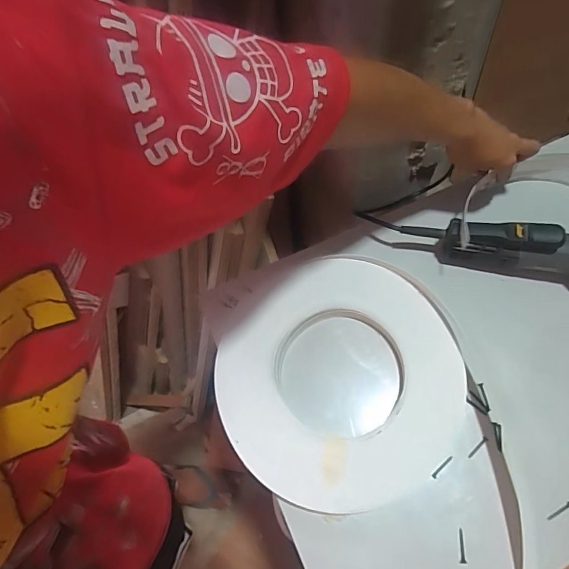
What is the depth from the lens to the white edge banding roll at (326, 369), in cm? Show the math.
Opposite edges: (340, 256), (340, 514)
Real size across the line of sight ≈ 32.7 cm
Size in pixels = 514 - 256 = 258 px
Focal length ≈ 420 px
Distance = focal length · real size / size in pixels = 420 · 32.7 / 258 = 53.2 cm
